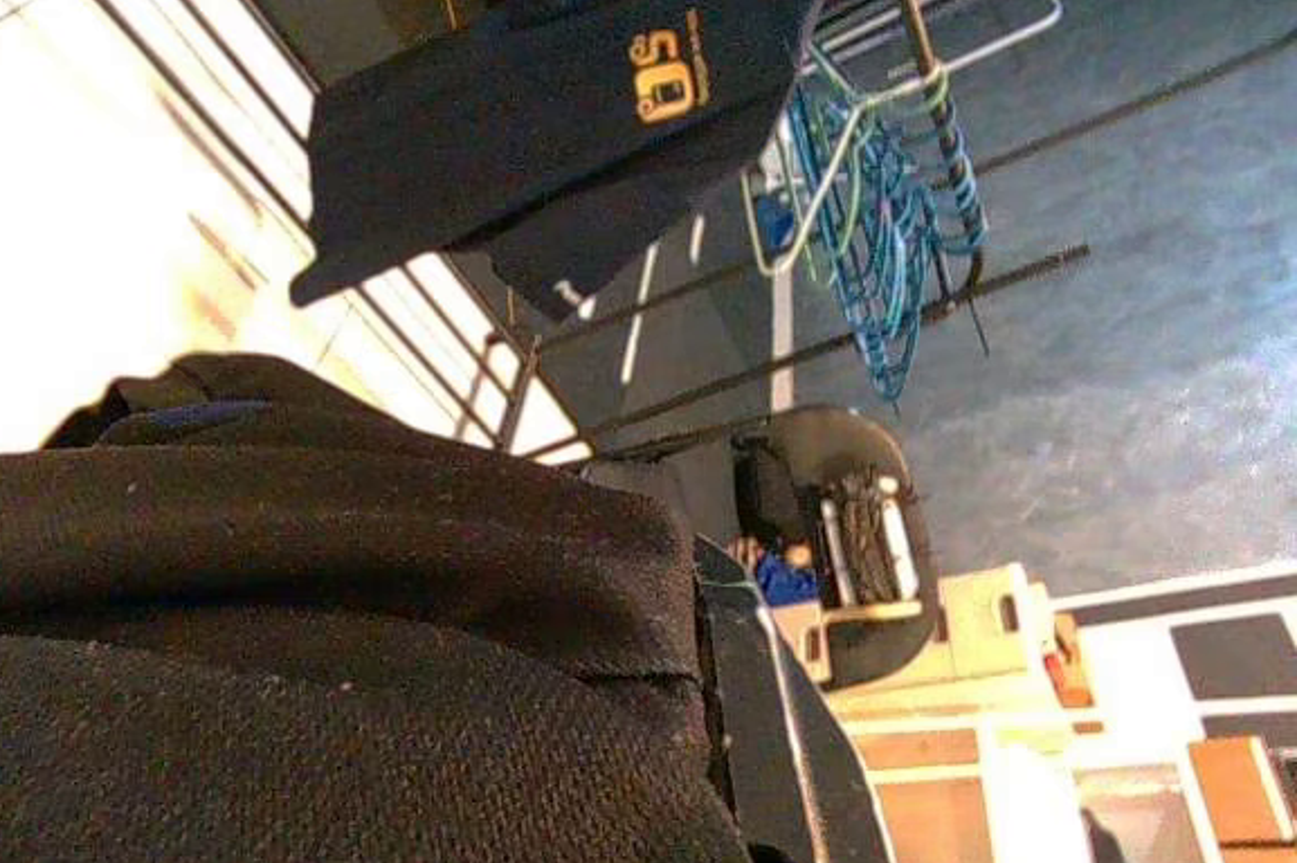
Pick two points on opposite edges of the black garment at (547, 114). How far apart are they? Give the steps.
Real span ≈ 30.0 cm
Opposite edges: (473, 27), (652, 237)
Span in pixels = √((652 - 473)² + (237 - 27)²) = 276 px
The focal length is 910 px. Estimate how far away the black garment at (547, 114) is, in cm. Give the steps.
Depth = focal length × real span / span in pixels = 910 × 30.0 / 276 = 98.9 cm
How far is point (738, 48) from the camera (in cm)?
90.0
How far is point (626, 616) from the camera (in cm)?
7.6
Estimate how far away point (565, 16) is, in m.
0.951
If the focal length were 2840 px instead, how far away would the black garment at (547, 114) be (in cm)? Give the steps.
Depth = focal length × real span / span in pixels = 2840 × 30.0 / 276 = 308.7 cm
